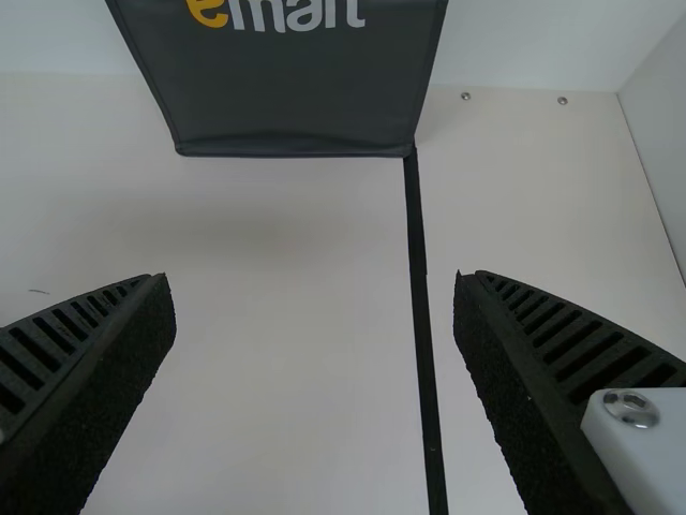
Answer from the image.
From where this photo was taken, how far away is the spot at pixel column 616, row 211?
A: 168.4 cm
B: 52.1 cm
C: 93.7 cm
B: 52.1 cm
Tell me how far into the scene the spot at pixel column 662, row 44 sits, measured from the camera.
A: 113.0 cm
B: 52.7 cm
B: 52.7 cm
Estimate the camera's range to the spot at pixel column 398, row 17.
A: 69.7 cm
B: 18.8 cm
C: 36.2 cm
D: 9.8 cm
C: 36.2 cm
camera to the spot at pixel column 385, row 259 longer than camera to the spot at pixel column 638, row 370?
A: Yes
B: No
A: Yes
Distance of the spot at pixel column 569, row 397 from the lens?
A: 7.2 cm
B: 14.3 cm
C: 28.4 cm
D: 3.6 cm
A: 7.2 cm
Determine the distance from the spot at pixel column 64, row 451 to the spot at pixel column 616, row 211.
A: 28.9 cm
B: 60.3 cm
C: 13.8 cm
B: 60.3 cm
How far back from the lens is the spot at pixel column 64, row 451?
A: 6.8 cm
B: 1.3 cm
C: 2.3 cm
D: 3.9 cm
A: 6.8 cm
